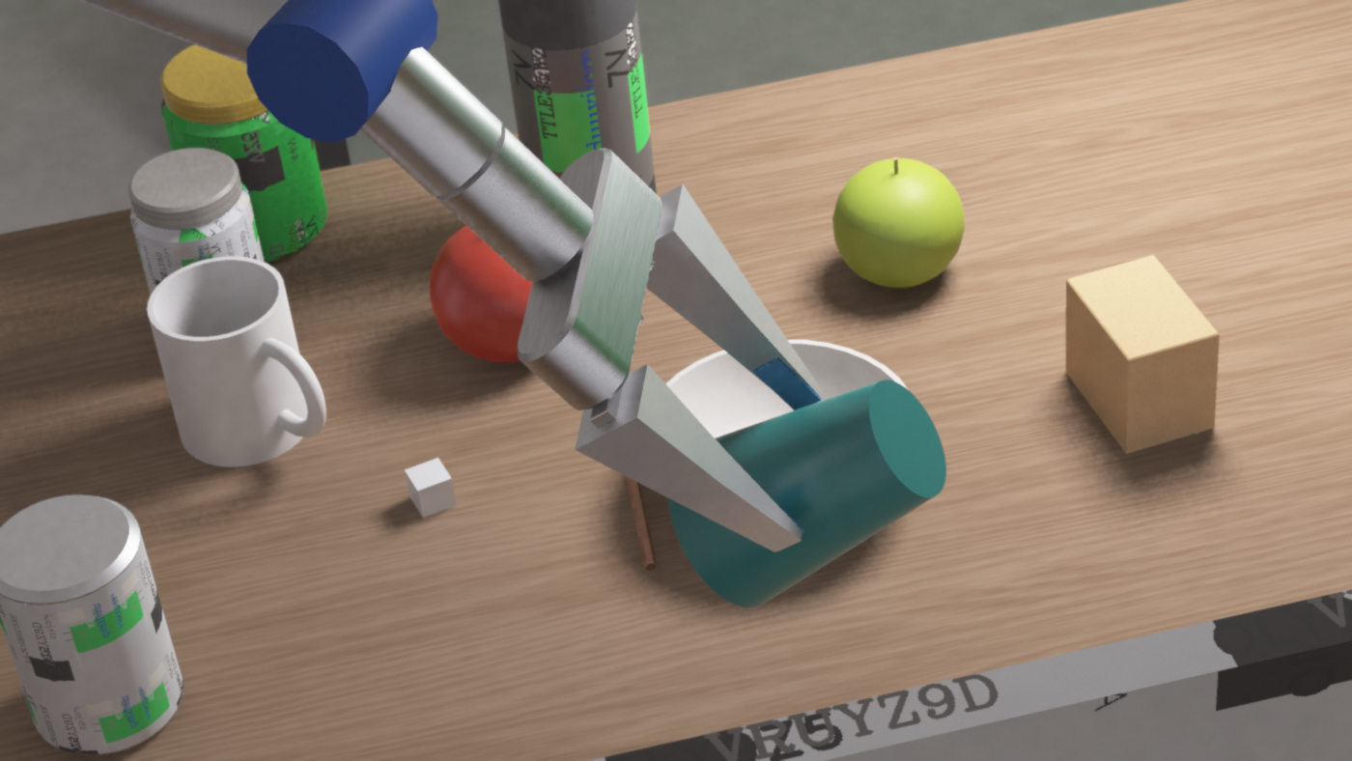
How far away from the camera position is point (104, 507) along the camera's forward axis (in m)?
1.279

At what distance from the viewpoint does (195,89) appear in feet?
5.083

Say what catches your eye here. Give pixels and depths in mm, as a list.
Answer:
- box (1140,353): 1373 mm
- mug (236,373): 1426 mm

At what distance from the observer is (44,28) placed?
3532mm

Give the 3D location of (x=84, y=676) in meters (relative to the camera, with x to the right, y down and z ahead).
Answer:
(-0.278, 0.139, 1.267)

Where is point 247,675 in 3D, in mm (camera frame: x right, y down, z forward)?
(-213, 146, 1340)

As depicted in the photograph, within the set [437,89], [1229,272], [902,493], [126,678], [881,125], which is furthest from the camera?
[881,125]

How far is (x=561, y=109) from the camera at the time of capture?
1508mm

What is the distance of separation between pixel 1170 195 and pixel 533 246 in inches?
23.48

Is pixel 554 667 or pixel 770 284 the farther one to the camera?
pixel 770 284

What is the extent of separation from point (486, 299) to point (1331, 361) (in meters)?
0.458

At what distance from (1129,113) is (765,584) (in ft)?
1.855

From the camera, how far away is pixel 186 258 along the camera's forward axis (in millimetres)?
1487

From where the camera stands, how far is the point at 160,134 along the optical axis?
10.862 feet

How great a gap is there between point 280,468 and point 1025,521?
402 mm

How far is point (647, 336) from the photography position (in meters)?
1.523

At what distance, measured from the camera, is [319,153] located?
3.115 meters
